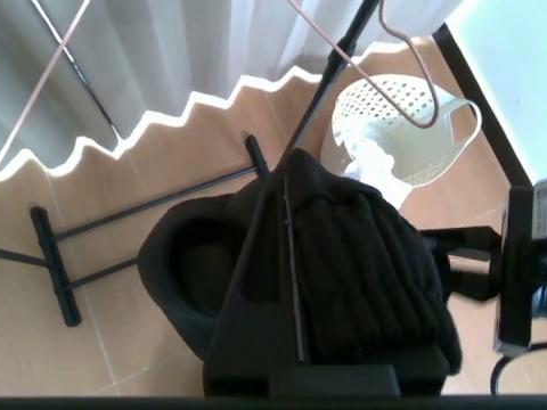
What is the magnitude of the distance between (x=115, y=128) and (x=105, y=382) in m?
0.804

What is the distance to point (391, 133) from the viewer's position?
1454 millimetres

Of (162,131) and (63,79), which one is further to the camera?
(162,131)

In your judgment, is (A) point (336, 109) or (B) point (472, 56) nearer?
(A) point (336, 109)

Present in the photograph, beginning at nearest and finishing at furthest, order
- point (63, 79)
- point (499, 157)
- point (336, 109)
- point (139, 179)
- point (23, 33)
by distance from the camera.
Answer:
point (23, 33) → point (63, 79) → point (336, 109) → point (139, 179) → point (499, 157)

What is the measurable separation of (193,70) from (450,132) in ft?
2.834

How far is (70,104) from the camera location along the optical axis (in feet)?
3.405

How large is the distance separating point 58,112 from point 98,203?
0.321 m

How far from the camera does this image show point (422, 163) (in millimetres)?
1291

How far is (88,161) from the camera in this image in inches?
51.03

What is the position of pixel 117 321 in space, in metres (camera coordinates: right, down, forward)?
(-0.498, 0.373, 1.196)

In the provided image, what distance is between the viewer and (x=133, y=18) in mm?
866

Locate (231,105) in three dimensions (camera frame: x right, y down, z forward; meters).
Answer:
(-0.160, -0.382, 1.430)

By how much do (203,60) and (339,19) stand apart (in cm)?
45.6

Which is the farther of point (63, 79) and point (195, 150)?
point (195, 150)

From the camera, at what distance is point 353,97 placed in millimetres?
1260

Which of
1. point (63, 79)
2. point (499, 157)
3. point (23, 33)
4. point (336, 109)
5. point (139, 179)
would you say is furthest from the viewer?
point (499, 157)

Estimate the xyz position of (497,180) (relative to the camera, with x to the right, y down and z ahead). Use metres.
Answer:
(0.920, -0.102, 1.535)

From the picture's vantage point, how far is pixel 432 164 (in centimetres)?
124.3

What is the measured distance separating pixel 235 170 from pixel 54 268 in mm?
671

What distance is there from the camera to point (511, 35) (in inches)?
52.51

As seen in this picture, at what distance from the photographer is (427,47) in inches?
64.26

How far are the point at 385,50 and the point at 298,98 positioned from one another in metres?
0.456
